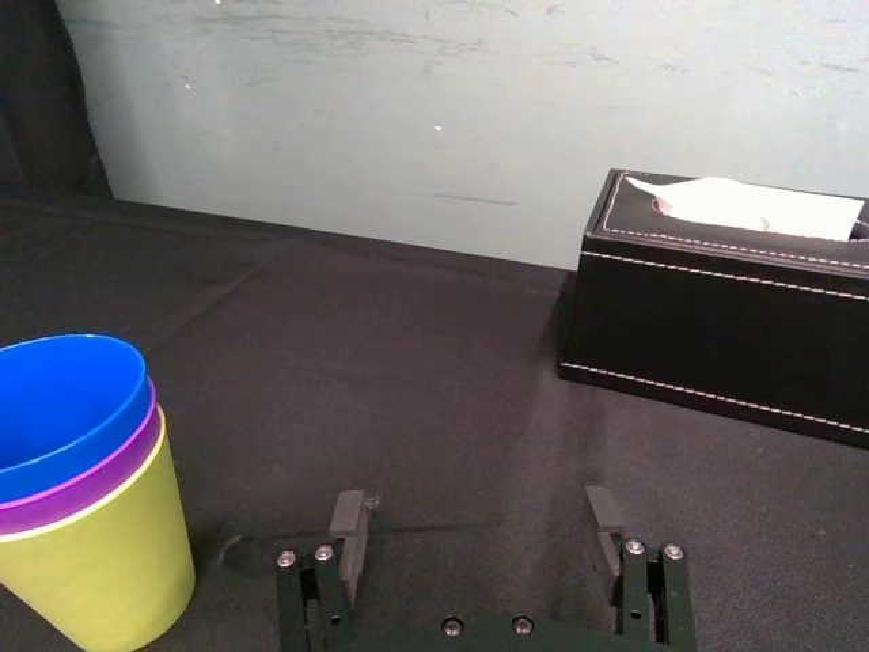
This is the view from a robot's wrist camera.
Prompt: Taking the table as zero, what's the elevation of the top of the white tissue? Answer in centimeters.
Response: roughly 11.0 cm

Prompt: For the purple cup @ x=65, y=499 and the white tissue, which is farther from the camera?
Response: the white tissue

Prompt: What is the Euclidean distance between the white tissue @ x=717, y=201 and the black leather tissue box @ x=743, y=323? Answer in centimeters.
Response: roughly 7.7 cm

